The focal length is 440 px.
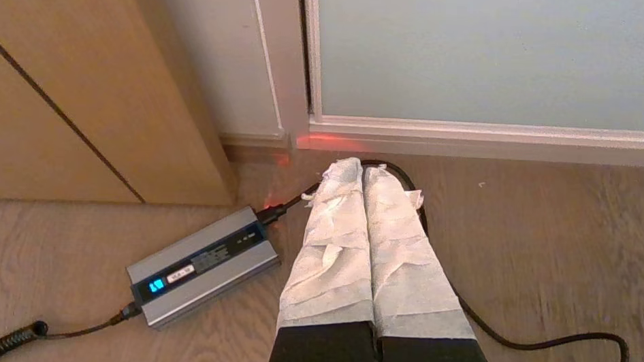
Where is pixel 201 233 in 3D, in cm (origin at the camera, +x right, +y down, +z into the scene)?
(-19.6, 8.6, 71.6)

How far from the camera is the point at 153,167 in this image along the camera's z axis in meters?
0.652

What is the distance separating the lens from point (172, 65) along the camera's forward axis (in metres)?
0.470

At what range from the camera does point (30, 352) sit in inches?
27.17

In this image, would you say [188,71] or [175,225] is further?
[175,225]

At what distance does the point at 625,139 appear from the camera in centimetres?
77.1

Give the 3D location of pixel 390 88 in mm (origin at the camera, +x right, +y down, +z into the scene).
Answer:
(107, -146, 701)

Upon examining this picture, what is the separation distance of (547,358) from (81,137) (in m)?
0.754

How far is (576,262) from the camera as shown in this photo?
74.7cm

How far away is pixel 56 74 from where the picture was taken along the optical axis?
0.469 m

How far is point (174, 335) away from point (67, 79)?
424 mm

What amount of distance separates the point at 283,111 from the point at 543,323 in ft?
1.782

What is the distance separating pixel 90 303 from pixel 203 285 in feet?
0.687

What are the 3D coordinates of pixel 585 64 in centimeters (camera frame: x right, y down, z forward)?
(36.9, -16.3, 62.7)

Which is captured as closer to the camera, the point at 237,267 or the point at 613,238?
the point at 237,267

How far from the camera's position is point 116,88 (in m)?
0.487

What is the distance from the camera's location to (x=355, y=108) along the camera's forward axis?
758 mm

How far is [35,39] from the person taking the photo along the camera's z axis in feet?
1.387

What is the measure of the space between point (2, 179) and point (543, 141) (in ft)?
3.009

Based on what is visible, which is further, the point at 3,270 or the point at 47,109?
the point at 3,270

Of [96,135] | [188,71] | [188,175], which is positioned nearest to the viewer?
[188,71]

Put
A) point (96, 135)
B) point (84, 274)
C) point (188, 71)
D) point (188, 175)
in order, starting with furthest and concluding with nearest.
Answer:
1. point (84, 274)
2. point (188, 175)
3. point (96, 135)
4. point (188, 71)

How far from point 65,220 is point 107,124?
338 mm
